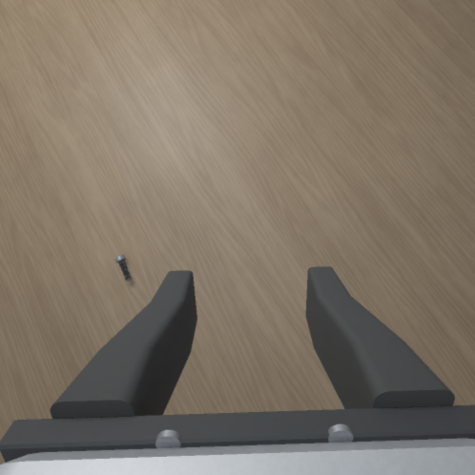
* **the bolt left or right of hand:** left
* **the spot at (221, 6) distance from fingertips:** 37.1 cm
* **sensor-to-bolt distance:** 30.7 cm
